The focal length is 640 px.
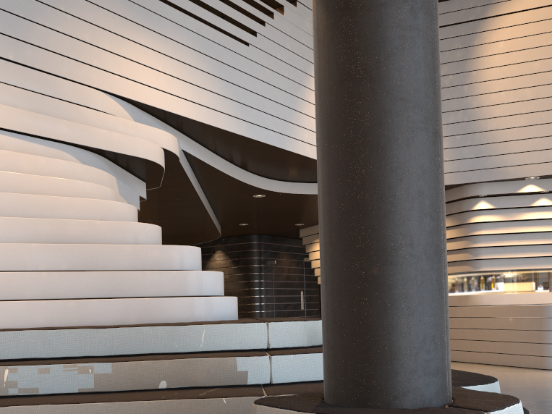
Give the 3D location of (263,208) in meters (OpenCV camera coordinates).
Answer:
(-0.22, 0.04, 11.26)

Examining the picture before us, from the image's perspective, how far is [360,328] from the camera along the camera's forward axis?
1.75 m

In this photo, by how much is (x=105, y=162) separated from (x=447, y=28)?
626 cm

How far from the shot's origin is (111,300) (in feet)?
12.7

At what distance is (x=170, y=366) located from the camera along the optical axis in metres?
3.39

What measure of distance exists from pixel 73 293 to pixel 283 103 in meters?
4.59

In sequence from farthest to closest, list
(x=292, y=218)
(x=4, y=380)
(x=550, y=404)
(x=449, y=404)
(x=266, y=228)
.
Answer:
(x=266, y=228) > (x=292, y=218) > (x=550, y=404) > (x=4, y=380) > (x=449, y=404)

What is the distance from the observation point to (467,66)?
9.74m

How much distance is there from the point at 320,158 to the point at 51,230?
274cm

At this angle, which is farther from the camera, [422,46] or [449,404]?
[422,46]

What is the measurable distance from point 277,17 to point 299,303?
7771mm

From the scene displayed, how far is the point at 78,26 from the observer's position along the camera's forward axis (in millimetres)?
5453

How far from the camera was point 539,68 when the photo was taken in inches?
369

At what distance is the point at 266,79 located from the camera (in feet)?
25.2

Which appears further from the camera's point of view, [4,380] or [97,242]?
[97,242]

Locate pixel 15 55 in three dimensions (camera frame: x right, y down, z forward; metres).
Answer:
(-1.95, -1.12, 4.91)

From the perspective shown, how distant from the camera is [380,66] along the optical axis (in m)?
1.84

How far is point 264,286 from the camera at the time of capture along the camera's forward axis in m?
14.9

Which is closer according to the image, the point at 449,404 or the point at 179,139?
the point at 449,404

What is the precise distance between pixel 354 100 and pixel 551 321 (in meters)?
8.06

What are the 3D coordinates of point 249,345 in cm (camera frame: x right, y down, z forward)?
(-16, 82, 373)

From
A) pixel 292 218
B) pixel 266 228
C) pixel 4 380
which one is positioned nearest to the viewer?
pixel 4 380

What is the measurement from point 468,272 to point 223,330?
25.1 ft
